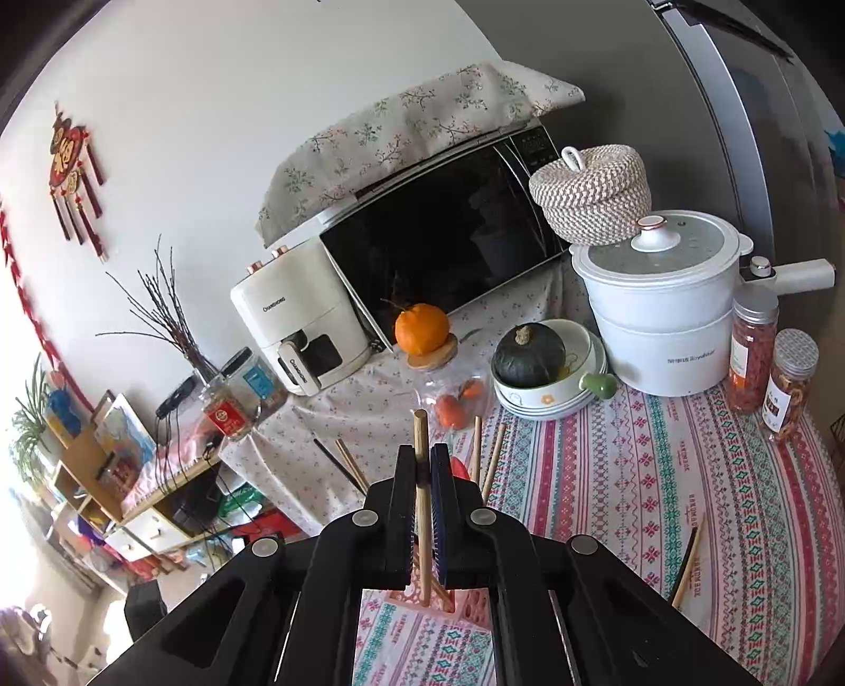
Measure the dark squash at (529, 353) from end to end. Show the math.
True size ≈ 8.4 cm
Edge pixels: (529, 323), (529, 387)
Apparent size = 387 - 323 = 64 px
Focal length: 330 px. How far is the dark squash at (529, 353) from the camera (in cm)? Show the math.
Distance from the camera = focal length × true size / apparent size = 330 × 8.4 / 64 = 43.3 cm
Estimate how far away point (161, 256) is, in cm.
67.6
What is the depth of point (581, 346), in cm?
39.9
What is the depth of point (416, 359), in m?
0.48
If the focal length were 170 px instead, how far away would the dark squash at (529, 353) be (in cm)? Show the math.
Distance from the camera = focal length × true size / apparent size = 170 × 8.4 / 64 = 22.3 cm
